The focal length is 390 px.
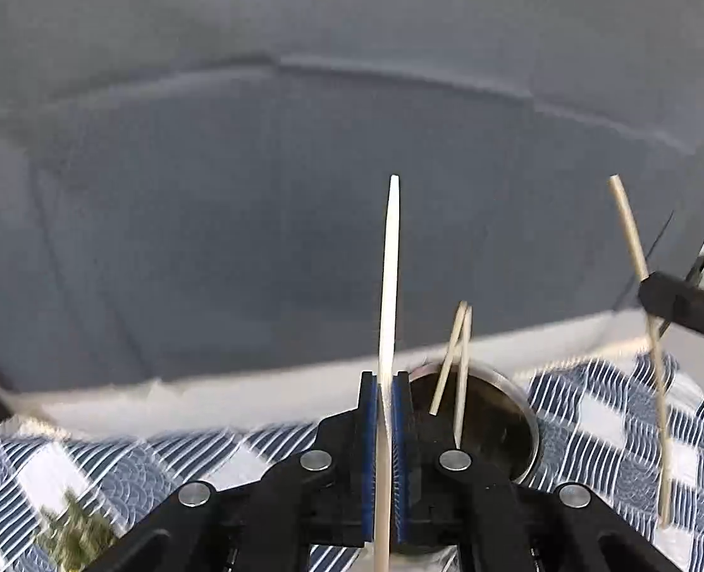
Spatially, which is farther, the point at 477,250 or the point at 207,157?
the point at 477,250

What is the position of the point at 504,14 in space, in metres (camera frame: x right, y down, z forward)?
(0.110, -0.206, 0.224)

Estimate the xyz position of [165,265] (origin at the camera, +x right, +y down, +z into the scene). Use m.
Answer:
(-0.154, -0.017, 0.295)

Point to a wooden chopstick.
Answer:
(390,281)

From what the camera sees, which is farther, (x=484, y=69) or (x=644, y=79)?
(x=644, y=79)

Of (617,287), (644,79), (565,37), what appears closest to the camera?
(565,37)

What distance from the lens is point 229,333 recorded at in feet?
1.193

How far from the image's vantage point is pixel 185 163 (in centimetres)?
24.7

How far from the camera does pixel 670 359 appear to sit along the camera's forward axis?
481 mm

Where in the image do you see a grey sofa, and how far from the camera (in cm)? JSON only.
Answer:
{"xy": [256, 161], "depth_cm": 26.2}

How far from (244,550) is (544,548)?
0.058 meters

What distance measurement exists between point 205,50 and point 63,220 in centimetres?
16.8

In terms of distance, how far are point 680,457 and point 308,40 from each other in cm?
63.2

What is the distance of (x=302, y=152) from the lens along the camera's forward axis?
267mm

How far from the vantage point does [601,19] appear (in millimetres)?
233

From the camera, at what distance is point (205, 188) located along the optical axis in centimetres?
26.4

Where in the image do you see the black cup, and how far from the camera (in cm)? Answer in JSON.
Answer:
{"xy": [500, 402], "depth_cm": 24.6}

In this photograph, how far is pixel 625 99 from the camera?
0.965 ft

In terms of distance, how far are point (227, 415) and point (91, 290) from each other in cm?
20.0

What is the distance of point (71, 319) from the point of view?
0.299 meters
